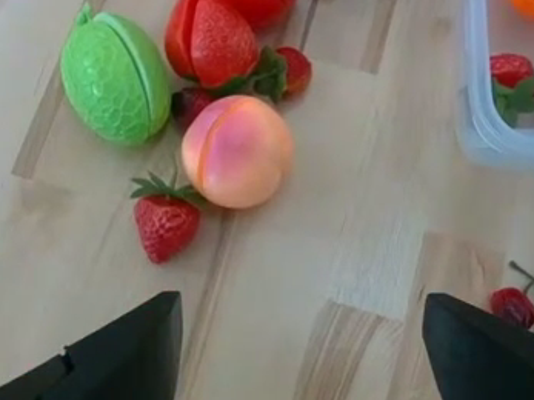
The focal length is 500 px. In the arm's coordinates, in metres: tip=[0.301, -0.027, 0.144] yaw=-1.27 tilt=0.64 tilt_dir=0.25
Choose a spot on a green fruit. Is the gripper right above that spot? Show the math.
Green fruit: at (116, 79)
Going straight down, the gripper lands at: (271, 348)
Error right in the image ~ -0.075 m
Error up in the image ~ 0.121 m
Image right, in the arm's axes = (cos(yaw), sin(yaw)) = (cos(-1.27), sin(-1.27)) = (0.296, -0.955)
Image up, in the arm's axes = (-sin(yaw), cos(yaw)) = (0.955, 0.296)
Move = error right * image right + error up * image up = -0.075 * (0.296, -0.955) + 0.121 * (0.955, 0.296) = (0.093, 0.107) m
Goal = tip + move = (0.301, -0.027) + (0.093, 0.107) = (0.394, 0.080) m
Length of the move = sqrt(0.093**2 + 0.107**2) = 0.142 m
Lined up (within 0.02 m)? 0.142 >= 0.02, so no
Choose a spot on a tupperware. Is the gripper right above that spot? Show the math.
Tupperware: at (487, 139)
Going straight down, the gripper lands at: (271, 348)
Error right in the image ~ 0.088 m
Error up in the image ~ 0.081 m
Image right, in the arm's axes = (cos(yaw), sin(yaw)) = (cos(-1.27), sin(-1.27)) = (0.296, -0.955)
Image up, in the arm's axes = (-sin(yaw), cos(yaw)) = (0.955, 0.296)
Move = error right * image right + error up * image up = 0.088 * (0.296, -0.955) + 0.081 * (0.955, 0.296) = (0.103, -0.060) m
Goal = tip + move = (0.301, -0.027) + (0.103, -0.060) = (0.404, -0.087) m
Length of the move = sqrt(0.103**2 + (-0.060)**2) = 0.119 m
Lined up (within 0.02 m)? 0.119 >= 0.02, so no
